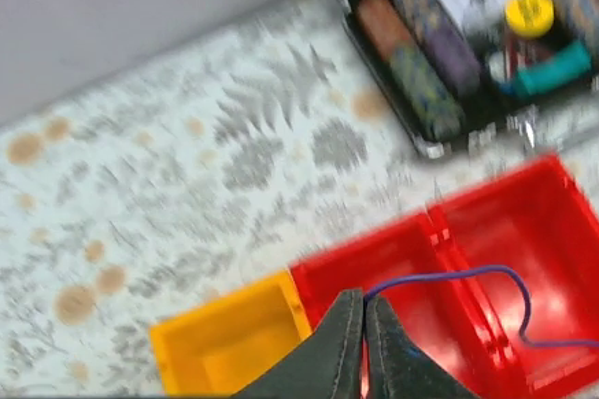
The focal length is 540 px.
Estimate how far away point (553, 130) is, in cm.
54.2
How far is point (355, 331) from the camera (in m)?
0.11
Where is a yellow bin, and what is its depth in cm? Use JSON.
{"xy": [221, 346], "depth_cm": 48.4}
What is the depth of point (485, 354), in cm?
39.9
